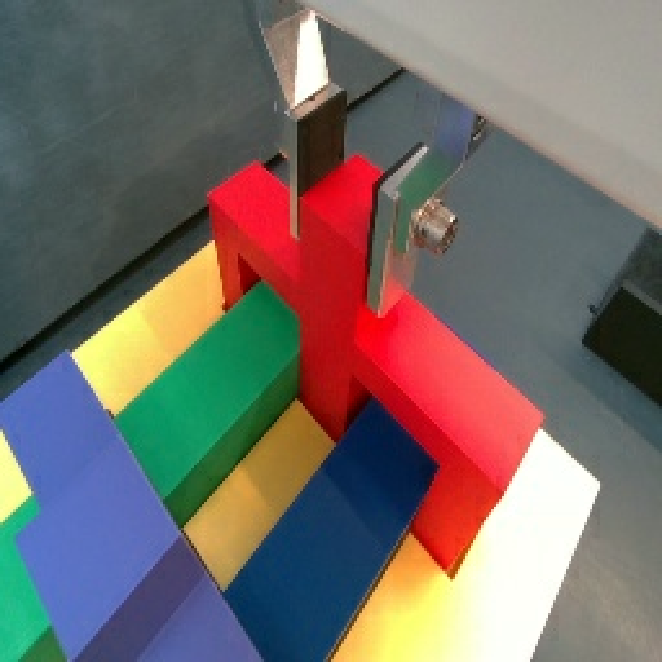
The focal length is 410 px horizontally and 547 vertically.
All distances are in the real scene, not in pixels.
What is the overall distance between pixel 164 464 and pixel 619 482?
0.27m

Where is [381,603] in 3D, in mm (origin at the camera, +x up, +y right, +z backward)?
(-85, 24, -168)

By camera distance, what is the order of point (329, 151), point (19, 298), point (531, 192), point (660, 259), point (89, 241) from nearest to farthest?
point (329, 151) → point (19, 298) → point (89, 241) → point (660, 259) → point (531, 192)

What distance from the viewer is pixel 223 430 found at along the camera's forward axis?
16.9 cm

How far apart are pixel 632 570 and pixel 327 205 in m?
0.24

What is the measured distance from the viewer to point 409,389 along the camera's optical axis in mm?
143

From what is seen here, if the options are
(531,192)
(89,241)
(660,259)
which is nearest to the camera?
(89,241)

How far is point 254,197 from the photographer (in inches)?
7.44

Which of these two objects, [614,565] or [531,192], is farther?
[531,192]

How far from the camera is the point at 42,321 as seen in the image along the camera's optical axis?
274mm

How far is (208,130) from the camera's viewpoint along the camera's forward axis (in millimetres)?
335

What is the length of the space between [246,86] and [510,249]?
0.829 ft

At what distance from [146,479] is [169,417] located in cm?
6.6

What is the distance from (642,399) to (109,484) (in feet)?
1.10

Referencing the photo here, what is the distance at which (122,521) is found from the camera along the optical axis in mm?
102

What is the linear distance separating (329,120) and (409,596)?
145mm

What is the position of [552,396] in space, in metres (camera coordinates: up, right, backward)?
(-0.033, 0.160, -0.281)

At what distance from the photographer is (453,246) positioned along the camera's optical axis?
344 millimetres

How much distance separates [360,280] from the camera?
0.435ft

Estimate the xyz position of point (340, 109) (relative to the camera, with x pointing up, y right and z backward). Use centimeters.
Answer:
(5.5, 0.6, -13.2)

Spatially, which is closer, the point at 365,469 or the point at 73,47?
the point at 365,469

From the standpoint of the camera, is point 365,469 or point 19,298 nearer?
point 365,469

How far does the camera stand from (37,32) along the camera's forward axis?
0.27 metres
